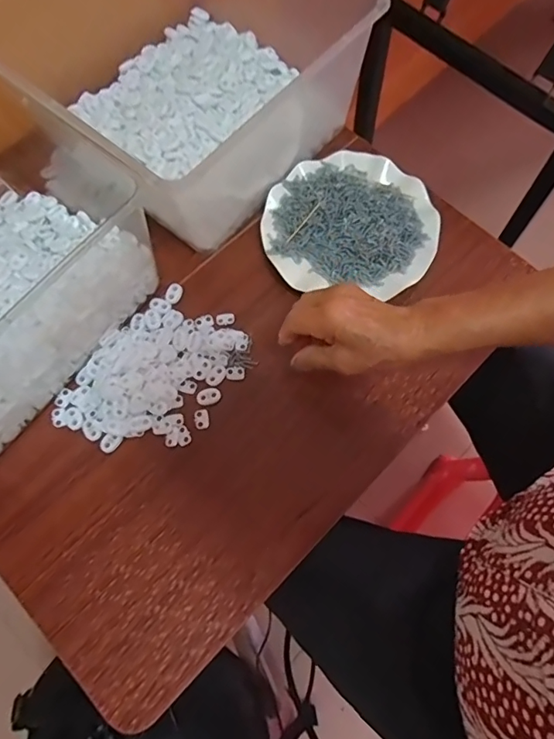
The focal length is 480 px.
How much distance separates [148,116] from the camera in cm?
55.2

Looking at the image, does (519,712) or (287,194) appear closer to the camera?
(519,712)

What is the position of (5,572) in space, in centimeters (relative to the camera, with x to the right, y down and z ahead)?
(-23.4, 17.6, 43.4)

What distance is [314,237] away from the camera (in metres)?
0.520

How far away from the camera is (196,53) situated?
1.932ft

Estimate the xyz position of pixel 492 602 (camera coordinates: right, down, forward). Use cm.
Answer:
(14.8, 16.0, 32.1)

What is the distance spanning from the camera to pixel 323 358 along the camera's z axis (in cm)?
39.4

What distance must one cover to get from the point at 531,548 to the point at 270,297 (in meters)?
0.331

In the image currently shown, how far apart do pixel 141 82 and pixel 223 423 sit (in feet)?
1.396

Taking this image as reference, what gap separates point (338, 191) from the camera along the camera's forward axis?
0.525 metres

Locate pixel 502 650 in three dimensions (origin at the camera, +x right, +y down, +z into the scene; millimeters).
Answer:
(145, 180, 299)

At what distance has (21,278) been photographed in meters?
0.510

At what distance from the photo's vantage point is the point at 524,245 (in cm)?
201.2

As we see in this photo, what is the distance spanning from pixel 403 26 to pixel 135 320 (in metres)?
0.577

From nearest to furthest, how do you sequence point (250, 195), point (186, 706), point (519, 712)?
point (519, 712), point (250, 195), point (186, 706)

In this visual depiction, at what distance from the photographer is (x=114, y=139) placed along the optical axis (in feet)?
1.826

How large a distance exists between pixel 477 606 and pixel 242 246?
0.406m

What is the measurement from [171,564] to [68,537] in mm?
95

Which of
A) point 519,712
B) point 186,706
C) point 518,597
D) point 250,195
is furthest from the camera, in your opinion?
point 186,706

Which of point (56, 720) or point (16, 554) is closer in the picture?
point (16, 554)

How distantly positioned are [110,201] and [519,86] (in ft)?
1.817

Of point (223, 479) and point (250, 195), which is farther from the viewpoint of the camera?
point (250, 195)

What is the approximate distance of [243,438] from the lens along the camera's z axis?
0.463m
